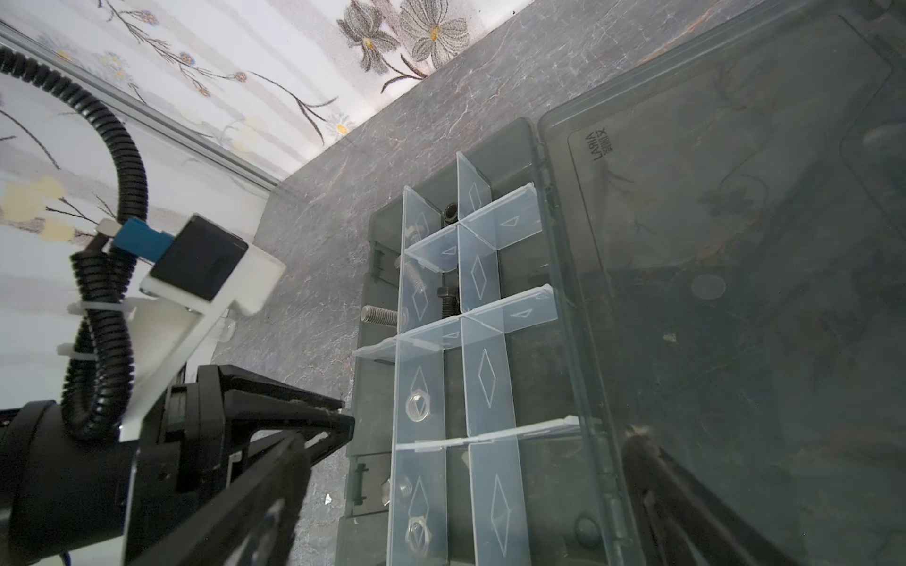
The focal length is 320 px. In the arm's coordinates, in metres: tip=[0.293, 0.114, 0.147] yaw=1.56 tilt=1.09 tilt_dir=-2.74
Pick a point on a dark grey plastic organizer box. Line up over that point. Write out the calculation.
Dark grey plastic organizer box: pixel (703, 274)
Where the gripper would land: (601, 457)
Offset right in the image ≈ 0.076 m
Offset up in the image ≈ 0.091 m
Image right, in the arm's axes = (cos(yaw), sin(yaw)) = (cos(1.56), sin(1.56)) = (0.011, 1.000)
Image up, in the arm's axes = (-sin(yaw), cos(yaw)) = (-1.000, 0.011)
Move = offset right * image right + offset up * image up = 0.076 * (0.011, 1.000) + 0.091 * (-1.000, 0.011) = (-0.090, 0.077) m
Goal = tip + move = (0.293, 0.114) + (-0.090, 0.077) = (0.203, 0.191) m
Distance to move = sqrt((-0.090)^2 + 0.077^2) = 0.118 m
Lined up before moving (within 0.02 m)? 0.118 >= 0.02, so no
